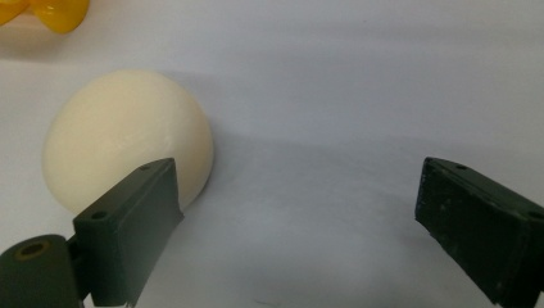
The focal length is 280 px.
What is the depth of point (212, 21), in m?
0.168
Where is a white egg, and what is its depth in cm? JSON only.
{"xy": [131, 122], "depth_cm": 10.7}
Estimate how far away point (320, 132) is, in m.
0.135
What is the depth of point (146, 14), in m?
0.178
